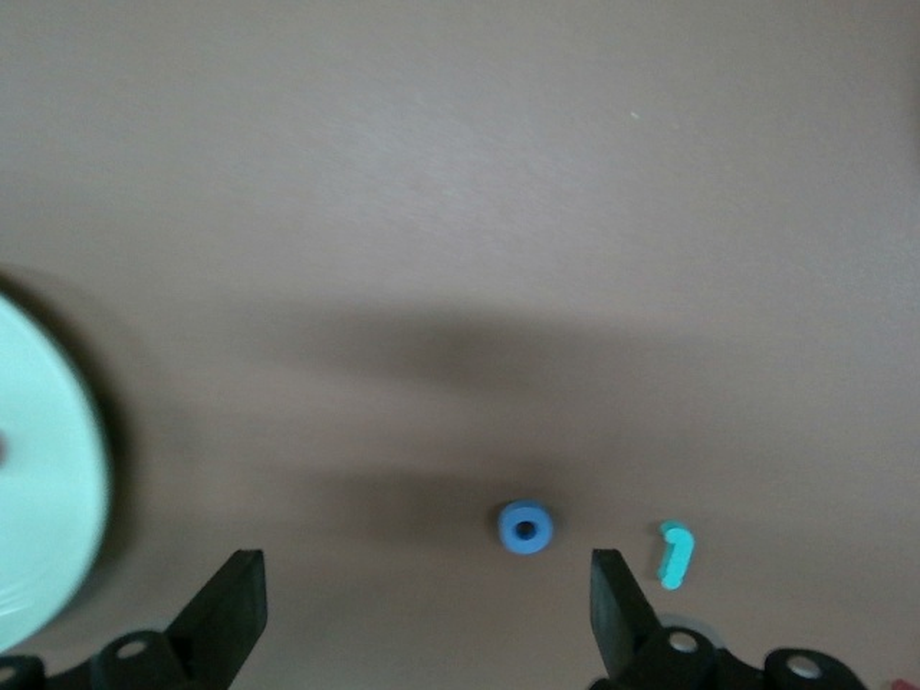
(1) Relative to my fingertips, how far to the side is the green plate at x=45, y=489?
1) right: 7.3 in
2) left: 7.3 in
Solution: 2
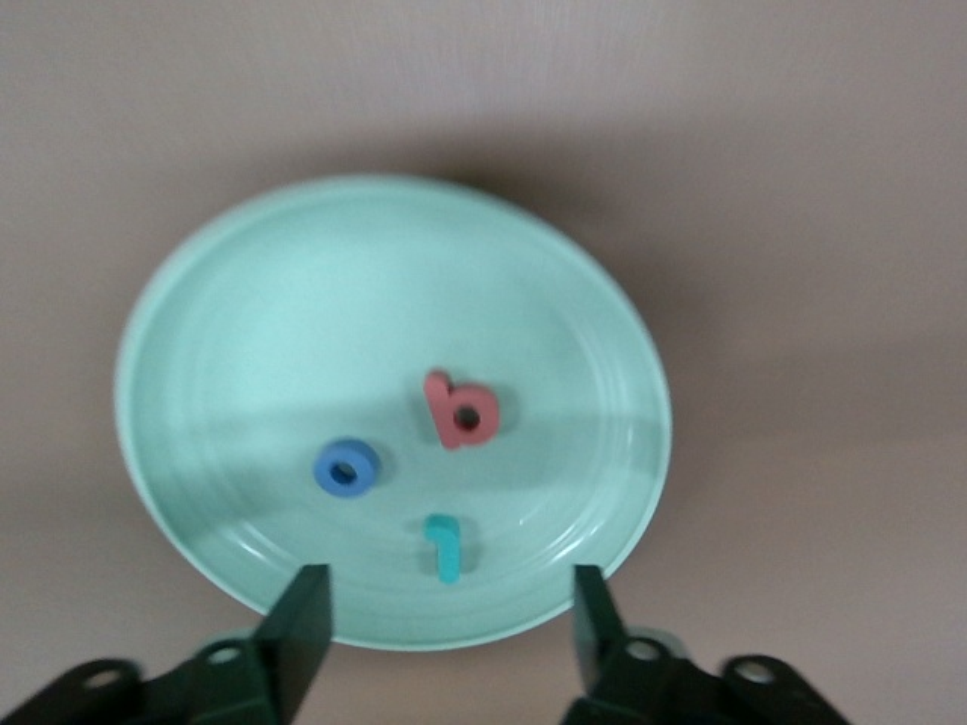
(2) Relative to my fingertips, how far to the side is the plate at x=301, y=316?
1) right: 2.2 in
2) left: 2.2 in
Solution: 2
